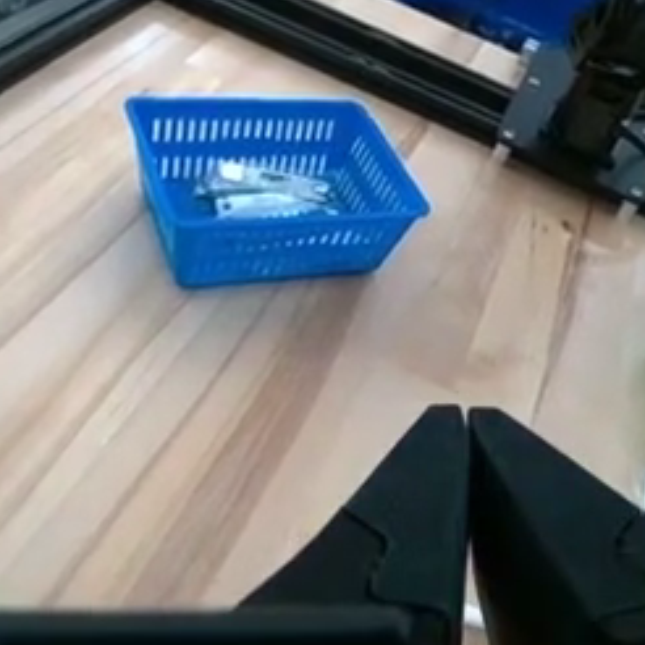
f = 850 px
Could you tell me the width of the blue basket at 313,137? I'd say 15.8 cm.
